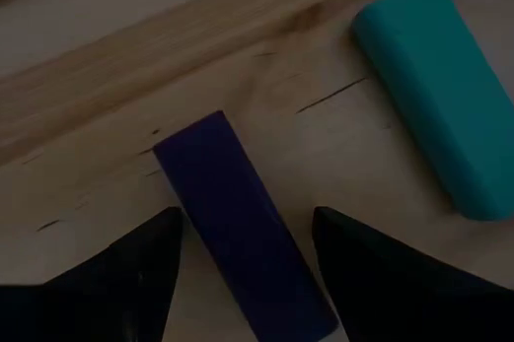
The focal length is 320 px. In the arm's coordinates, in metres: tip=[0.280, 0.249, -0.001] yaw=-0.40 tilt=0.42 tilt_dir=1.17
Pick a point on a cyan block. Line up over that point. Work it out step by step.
Cyan block: pixel (444, 96)
Spot straight below the gripper: (248, 223)
Offset right in the picture ≈ 0.057 m
Offset up in the picture ≈ 0.038 m
Picture right, in the arm's axes = (cos(yaw), sin(yaw)) = (cos(-0.40), sin(-0.40)) = (0.921, -0.389)
Picture up, in the arm's axes = (-sin(yaw), cos(yaw)) = (0.389, 0.921)
Move = offset right × picture right + offset up × picture up = 0.057 × (0.921, -0.389) + 0.038 × (0.389, 0.921) = (0.067, 0.013) m
Target = tip + move = (0.280, 0.249) + (0.067, 0.013) = (0.347, 0.262) m
Distance to move = √(0.067² + 0.013²) = 0.068 m
Already lined up (within 0.02 m)? 0.068 ≥ 0.02, so no
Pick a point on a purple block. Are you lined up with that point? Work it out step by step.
Purple block: pixel (217, 165)
Spot straight below the gripper: (248, 223)
Offset right in the picture ≈ -0.010 m
Offset up in the picture ≈ 0.019 m
Picture right, in the arm's axes = (cos(yaw), sin(yaw)) = (cos(-0.40), sin(-0.40)) = (0.921, -0.389)
Picture up, in the arm's axes = (-sin(yaw), cos(yaw)) = (0.389, 0.921)
Move = offset right × picture right + offset up × picture up = -0.010 × (0.921, -0.389) + 0.019 × (0.389, 0.921) = (-0.002, 0.021) m
Target = tip + move = (0.280, 0.249) + (-0.002, 0.021) = (0.278, 0.270) m
Distance to move = √((-0.002)² + 0.021²) = 0.021 m
Lined up (within 0.02 m)? 0.021 ≥ 0.02, so no
